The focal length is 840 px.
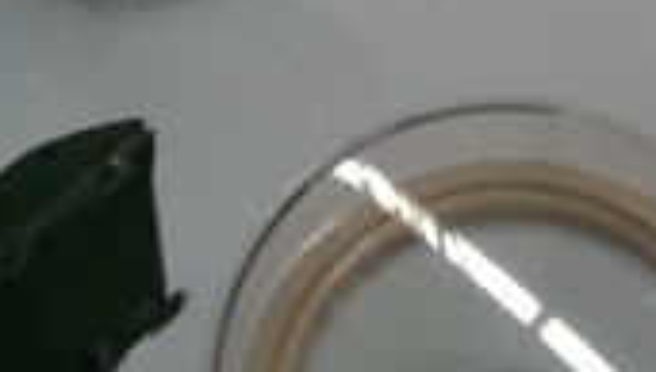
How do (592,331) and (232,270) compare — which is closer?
(592,331)

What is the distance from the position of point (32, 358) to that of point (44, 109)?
237 mm

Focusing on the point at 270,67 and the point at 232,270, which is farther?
the point at 270,67

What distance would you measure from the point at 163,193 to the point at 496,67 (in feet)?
0.370

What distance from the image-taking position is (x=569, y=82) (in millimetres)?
261

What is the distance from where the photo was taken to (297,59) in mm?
290

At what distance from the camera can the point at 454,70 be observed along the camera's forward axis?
273mm

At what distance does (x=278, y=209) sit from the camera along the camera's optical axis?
0.254 m

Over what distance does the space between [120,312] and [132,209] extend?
0.010m

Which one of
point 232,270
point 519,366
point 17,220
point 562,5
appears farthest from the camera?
point 562,5

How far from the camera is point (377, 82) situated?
27.7 centimetres

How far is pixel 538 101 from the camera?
0.260 metres

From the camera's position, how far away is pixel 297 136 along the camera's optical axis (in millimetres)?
271

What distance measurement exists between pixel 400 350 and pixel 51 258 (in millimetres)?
157

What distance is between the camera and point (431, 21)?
0.288 metres

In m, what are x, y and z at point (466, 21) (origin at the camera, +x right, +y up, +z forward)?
(0.048, 0.058, 0.285)

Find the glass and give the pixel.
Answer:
[515, 343]

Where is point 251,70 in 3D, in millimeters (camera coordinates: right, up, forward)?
(-25, 40, 291)
